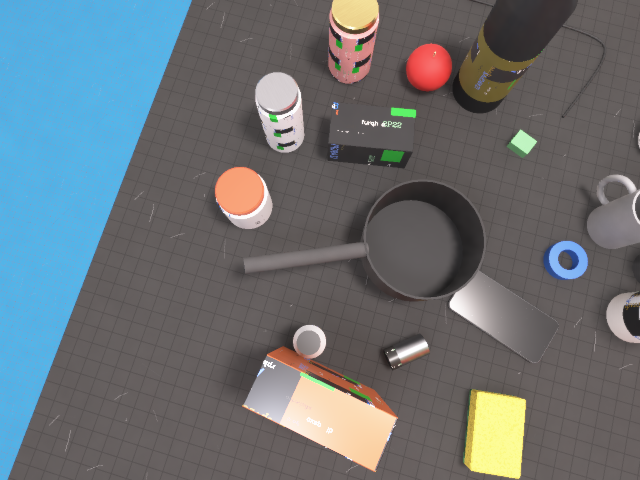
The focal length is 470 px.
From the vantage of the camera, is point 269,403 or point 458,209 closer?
point 269,403

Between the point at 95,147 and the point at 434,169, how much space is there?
115.1 centimetres

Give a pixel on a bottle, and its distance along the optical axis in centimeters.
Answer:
(309, 341), 58.2 centimeters

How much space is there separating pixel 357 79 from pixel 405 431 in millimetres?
561

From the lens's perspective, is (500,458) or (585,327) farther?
(585,327)

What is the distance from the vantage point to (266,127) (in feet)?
2.265

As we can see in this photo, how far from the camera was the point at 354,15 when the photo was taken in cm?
65.2

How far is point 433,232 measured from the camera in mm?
745

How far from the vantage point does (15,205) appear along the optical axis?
4.723ft

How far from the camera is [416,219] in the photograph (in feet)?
2.458

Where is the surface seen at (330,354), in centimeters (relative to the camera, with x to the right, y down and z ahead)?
(1.6, 17.4, 71.5)

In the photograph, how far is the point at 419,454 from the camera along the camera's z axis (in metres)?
0.689

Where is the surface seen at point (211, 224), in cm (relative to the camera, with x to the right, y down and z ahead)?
(-17.4, -2.5, 75.3)

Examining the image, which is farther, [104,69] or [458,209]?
[104,69]

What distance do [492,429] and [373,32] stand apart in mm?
588

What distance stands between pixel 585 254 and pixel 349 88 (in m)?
0.460

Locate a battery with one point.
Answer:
(406, 351)

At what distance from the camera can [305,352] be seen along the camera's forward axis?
580mm

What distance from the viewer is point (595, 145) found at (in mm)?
775
